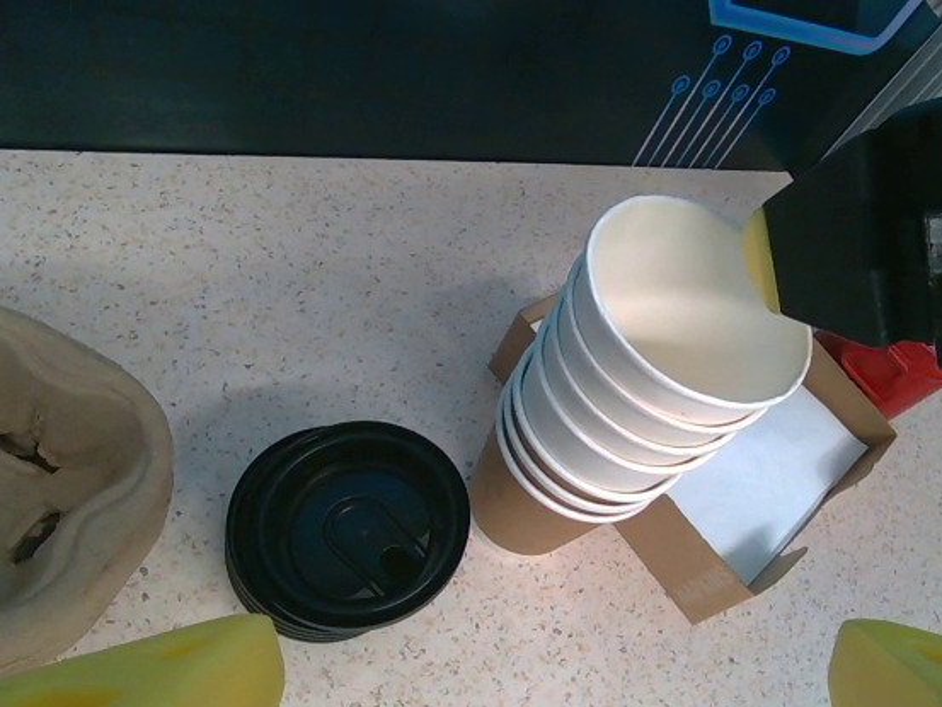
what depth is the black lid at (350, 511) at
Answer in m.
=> 0.288 metres.
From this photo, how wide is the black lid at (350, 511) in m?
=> 0.096 metres.
